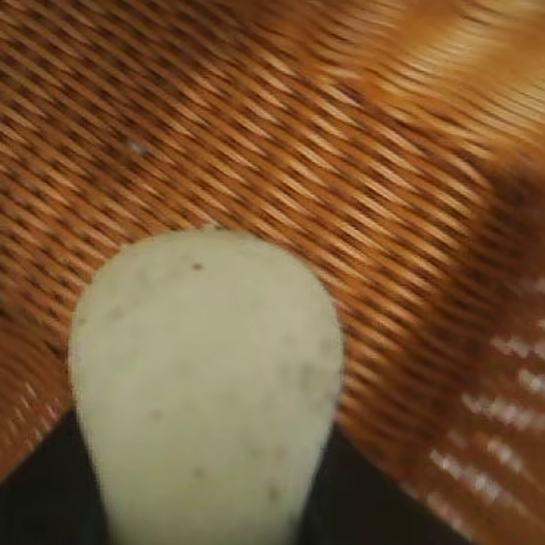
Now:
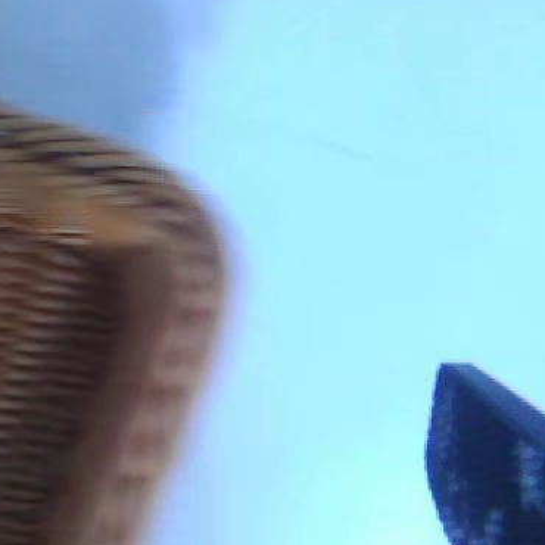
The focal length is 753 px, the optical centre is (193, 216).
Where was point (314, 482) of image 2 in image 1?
out of view
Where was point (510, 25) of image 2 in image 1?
out of view
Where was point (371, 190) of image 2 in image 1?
out of view
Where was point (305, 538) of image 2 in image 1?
out of view
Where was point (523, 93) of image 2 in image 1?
out of view
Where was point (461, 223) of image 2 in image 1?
out of view
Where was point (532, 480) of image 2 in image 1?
on the gripper
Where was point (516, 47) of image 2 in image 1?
out of view
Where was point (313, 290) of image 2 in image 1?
out of view
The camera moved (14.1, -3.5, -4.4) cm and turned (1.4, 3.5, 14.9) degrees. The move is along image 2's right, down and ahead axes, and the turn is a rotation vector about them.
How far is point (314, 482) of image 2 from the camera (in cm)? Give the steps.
In image 1: out of view, so can't triangulate
Depth ≈ 26.3 cm
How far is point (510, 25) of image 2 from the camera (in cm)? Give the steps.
In image 1: out of view, so can't triangulate
Depth ≈ 27.0 cm
